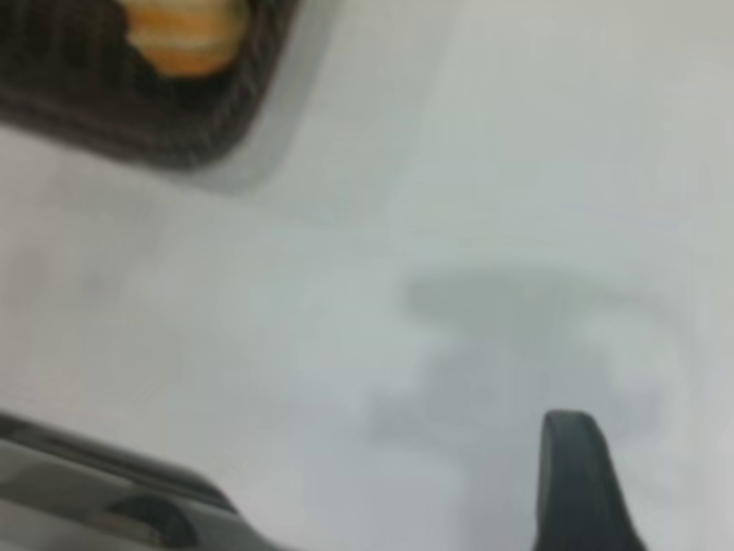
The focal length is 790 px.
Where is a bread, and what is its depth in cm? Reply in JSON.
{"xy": [176, 12], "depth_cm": 38.0}
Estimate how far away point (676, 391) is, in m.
0.450
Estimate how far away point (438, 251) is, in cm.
44.8
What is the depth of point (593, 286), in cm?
45.0
